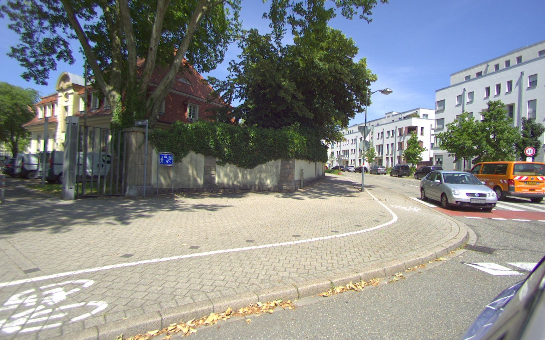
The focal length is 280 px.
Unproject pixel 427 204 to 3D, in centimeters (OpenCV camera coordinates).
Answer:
(664, 151, 1175)

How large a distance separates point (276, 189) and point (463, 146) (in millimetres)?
21807

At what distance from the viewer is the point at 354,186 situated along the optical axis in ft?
57.9

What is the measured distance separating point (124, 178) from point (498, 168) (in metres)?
18.1

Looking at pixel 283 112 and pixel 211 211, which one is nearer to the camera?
pixel 211 211

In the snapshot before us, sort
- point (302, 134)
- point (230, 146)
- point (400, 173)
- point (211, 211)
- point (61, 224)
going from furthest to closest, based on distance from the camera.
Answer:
1. point (400, 173)
2. point (302, 134)
3. point (230, 146)
4. point (211, 211)
5. point (61, 224)

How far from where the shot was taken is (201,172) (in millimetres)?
14167

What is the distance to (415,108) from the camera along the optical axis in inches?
2345

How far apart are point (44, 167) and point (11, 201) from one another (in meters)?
6.61

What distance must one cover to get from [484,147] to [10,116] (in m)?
61.0

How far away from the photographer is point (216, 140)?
14104mm

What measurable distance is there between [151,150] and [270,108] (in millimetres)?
8498

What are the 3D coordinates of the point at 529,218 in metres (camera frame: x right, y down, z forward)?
(8.26, 1.60, 8.94)

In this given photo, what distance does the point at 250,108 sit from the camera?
18.5 m

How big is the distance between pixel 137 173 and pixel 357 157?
7235 cm

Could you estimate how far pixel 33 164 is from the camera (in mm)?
19955

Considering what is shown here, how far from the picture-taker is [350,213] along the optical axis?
28.0 feet

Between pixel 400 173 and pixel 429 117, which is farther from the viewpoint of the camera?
pixel 429 117

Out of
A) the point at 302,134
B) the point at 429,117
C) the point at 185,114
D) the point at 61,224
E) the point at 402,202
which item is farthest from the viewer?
the point at 429,117

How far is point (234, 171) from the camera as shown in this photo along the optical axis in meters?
14.6

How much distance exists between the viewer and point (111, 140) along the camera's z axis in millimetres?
14535

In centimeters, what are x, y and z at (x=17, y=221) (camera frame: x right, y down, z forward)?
(-577, 121, 646)

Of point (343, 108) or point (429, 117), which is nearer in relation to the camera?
point (343, 108)
